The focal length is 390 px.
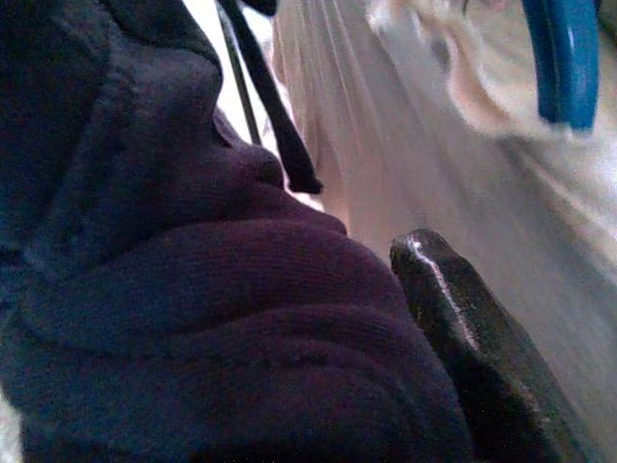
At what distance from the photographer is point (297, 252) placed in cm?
6.0

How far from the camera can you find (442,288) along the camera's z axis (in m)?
0.07

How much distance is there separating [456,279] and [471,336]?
13 mm

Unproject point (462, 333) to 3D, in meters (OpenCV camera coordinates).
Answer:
(0.025, 0.017, 0.064)

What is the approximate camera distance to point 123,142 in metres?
0.06

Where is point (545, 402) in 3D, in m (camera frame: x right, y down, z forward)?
(0.034, 0.025, 0.056)

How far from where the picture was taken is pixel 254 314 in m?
0.06

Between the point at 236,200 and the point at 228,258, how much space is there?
0.044ft

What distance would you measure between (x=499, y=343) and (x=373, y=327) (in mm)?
22

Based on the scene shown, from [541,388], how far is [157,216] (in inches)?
2.45

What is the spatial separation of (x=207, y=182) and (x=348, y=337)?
32 mm

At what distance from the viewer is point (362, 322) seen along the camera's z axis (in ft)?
0.19

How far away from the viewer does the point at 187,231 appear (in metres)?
0.06

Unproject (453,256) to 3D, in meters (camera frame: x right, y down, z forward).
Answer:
(0.029, 0.006, 0.079)

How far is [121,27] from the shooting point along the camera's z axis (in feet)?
0.20

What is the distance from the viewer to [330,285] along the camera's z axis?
0.199 ft

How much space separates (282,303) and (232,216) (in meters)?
0.02

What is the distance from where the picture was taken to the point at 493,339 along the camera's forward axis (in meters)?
0.06
